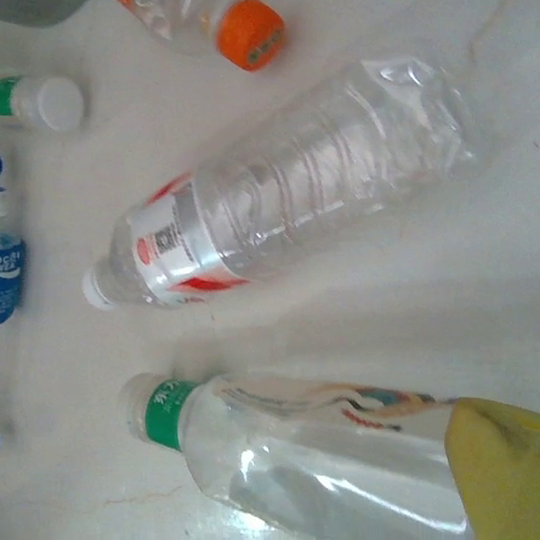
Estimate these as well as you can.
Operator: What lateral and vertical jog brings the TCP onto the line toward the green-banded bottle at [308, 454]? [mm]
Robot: Before approaching the green-banded bottle at [308, 454], the arm must first move 39 millimetres right and 90 millimetres down.
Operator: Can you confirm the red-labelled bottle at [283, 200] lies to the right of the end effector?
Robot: yep
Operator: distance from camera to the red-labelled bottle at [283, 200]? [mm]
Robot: The range from the camera to the red-labelled bottle at [283, 200] is 189 millimetres.
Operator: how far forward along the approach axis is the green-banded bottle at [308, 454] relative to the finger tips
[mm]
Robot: The approach-axis offset between the TCP and the green-banded bottle at [308, 454] is 67 millimetres.
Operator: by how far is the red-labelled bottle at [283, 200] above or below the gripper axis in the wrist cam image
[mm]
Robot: To bring the jaws onto the red-labelled bottle at [283, 200] vertically in the wrist view, the gripper should travel 4 millimetres up.
